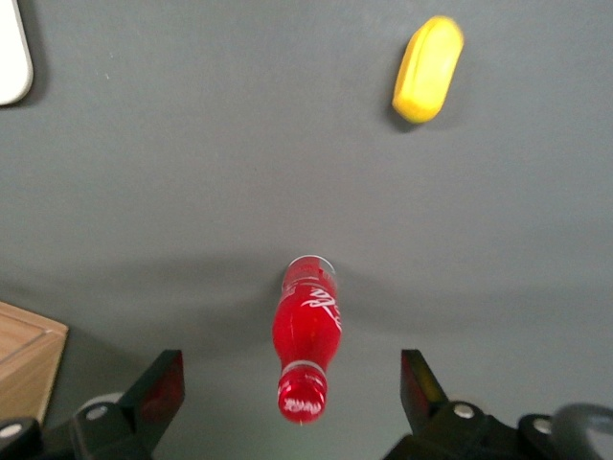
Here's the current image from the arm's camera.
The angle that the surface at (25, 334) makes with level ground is 89°.
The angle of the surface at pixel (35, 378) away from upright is 5°.
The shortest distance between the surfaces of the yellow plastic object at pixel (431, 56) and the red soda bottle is 14 cm.
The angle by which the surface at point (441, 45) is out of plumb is 84°.
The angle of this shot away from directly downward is 14°.
